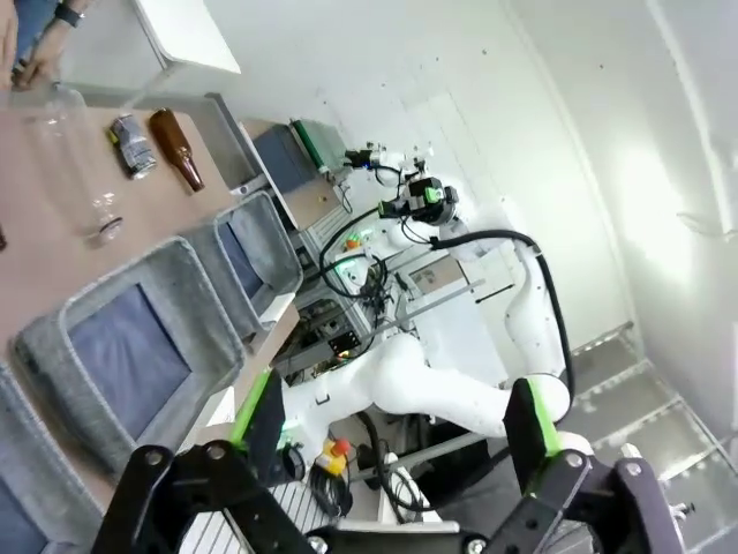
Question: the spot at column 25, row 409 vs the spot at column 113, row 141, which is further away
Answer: the spot at column 113, row 141

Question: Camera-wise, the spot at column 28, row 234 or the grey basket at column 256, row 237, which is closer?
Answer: the spot at column 28, row 234

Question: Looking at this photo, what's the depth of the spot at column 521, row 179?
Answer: around 3.259m

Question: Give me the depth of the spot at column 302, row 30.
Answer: around 3.001m

